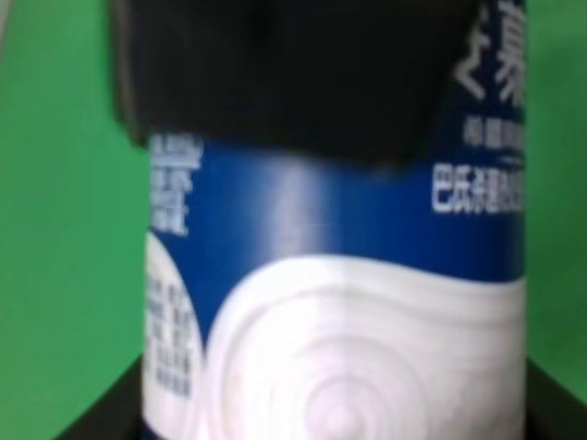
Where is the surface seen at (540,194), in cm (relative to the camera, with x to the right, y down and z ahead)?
(10.2, -1.1, 27.7)

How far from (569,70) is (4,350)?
348mm

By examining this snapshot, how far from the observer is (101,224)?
1.322 ft

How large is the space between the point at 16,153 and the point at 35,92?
51mm

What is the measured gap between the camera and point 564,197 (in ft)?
0.892

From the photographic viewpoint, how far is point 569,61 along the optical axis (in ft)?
0.955

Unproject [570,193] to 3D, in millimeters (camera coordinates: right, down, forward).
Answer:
(112, -11, 271)

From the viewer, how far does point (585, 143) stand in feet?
0.902

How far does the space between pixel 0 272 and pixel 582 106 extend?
1.180 feet

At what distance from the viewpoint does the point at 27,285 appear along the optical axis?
0.418m

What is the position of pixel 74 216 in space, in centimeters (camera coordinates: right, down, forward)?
(-13.9, -0.2, 42.0)

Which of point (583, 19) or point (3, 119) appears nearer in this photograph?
point (583, 19)

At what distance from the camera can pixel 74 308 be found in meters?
0.389

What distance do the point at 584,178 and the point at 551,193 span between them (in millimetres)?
14

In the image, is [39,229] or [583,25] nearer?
[583,25]

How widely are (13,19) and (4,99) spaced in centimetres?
8.4

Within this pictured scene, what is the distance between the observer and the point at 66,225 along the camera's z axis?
1.378 feet

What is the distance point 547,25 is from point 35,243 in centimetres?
32.6

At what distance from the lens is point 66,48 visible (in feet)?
1.632

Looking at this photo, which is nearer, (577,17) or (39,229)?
(577,17)

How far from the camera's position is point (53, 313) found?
39.7 centimetres
